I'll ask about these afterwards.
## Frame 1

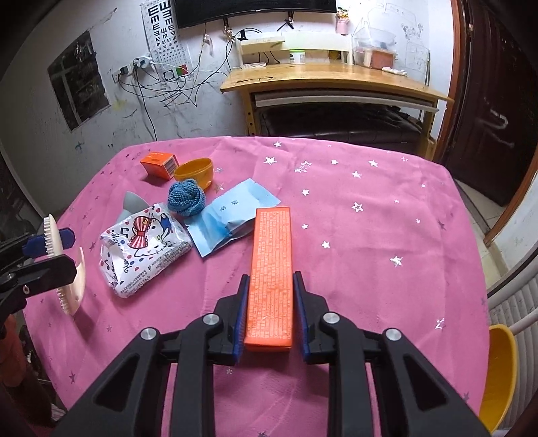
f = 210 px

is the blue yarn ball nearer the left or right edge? left
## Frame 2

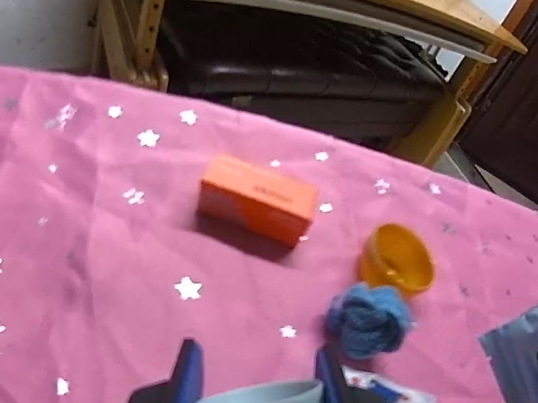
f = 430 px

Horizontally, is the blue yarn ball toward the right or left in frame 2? right
